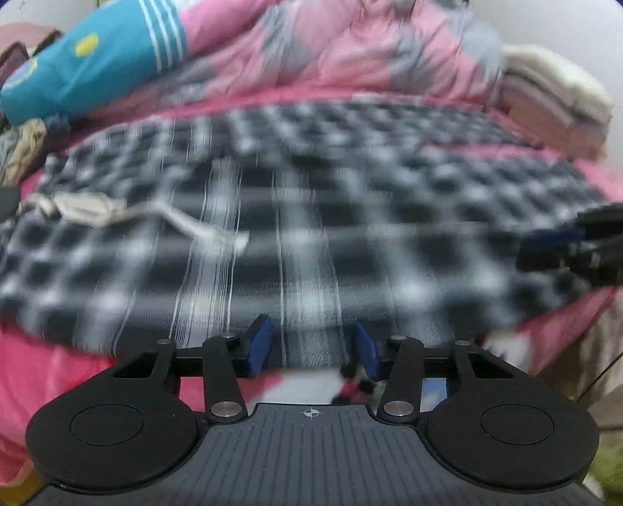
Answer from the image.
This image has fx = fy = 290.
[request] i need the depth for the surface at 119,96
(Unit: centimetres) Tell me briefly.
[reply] The estimated depth of the surface at 119,96 from the camera is 45.6 centimeters.
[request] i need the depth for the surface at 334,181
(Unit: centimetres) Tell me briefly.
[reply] The estimated depth of the surface at 334,181 from the camera is 25.8 centimeters.
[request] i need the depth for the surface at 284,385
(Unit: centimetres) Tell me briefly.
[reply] The estimated depth of the surface at 284,385 from the camera is 13.7 centimeters.
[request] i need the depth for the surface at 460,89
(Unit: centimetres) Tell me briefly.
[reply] The estimated depth of the surface at 460,89 from the camera is 60.4 centimeters.
